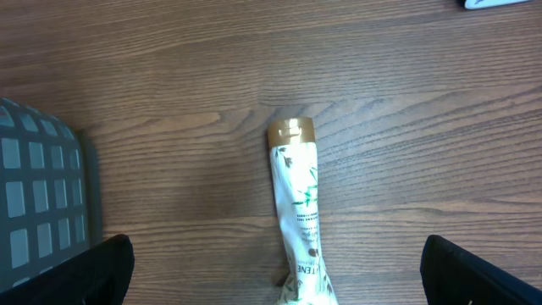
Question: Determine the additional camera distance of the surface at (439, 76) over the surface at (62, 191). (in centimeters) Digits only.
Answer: 6

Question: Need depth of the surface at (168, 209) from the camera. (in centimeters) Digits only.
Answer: 32

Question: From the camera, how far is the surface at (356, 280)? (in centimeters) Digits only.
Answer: 30

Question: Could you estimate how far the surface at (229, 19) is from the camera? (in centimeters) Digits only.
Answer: 33

